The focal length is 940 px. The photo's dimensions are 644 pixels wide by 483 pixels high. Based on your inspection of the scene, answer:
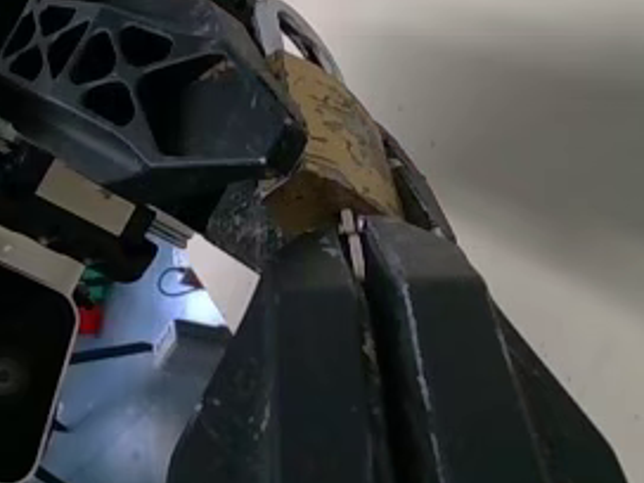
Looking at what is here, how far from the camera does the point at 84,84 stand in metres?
0.119

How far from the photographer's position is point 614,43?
228mm

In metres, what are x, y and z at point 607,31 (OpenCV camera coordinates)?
(0.070, -0.052, 0.231)

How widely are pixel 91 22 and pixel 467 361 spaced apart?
0.247 feet

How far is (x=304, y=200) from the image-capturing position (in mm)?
101

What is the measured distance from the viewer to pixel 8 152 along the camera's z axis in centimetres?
16.7

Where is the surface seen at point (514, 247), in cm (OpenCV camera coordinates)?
(4.9, 0.1, 24.5)

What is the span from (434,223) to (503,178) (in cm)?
15.6

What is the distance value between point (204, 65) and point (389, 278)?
4.3 centimetres

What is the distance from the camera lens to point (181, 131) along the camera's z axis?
10.8cm

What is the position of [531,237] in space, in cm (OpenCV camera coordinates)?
(5.2, -0.1, 24.0)

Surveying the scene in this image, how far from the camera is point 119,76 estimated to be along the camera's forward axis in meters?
0.112

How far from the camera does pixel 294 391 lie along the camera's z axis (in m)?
0.065

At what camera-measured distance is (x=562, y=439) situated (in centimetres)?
6.8

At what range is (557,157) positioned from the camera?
0.780 feet
